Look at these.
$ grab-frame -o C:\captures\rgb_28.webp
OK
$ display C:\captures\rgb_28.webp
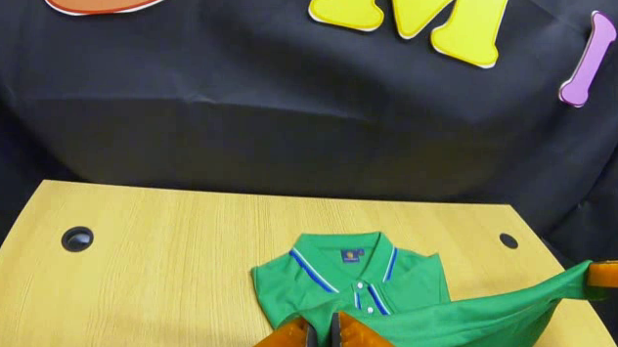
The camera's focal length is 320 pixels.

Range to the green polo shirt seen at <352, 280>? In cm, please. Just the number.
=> 41.6
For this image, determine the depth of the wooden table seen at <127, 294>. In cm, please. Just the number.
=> 31.6
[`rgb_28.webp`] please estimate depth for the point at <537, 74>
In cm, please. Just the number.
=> 45.7
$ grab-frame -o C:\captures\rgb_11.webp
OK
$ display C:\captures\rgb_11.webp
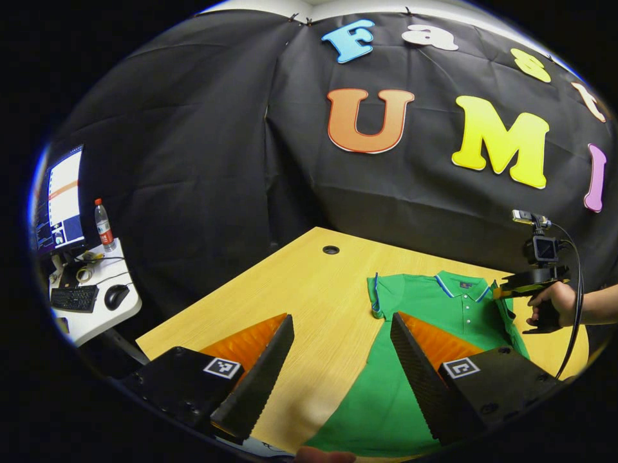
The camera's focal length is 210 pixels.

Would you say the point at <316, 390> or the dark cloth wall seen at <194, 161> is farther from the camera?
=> dark cloth wall seen at <194, 161>
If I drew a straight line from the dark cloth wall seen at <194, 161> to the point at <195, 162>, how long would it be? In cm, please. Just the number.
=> 0.5
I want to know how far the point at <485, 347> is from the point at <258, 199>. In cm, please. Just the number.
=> 84.1
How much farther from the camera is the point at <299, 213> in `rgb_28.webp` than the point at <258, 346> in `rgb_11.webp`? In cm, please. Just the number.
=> 43.2
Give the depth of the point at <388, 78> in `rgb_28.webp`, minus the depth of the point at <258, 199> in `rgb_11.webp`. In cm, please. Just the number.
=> -30.6
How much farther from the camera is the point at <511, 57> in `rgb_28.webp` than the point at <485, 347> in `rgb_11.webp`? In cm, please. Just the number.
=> 24.0
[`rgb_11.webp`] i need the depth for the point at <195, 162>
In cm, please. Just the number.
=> 54.9
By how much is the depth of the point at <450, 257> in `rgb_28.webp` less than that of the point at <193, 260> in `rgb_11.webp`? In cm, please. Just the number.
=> 15.2
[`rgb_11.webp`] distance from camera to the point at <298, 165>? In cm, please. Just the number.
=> 71.3
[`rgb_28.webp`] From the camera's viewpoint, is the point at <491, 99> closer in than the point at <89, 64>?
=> Nope
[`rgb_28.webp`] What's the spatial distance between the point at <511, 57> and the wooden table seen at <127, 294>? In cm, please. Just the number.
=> 73.9
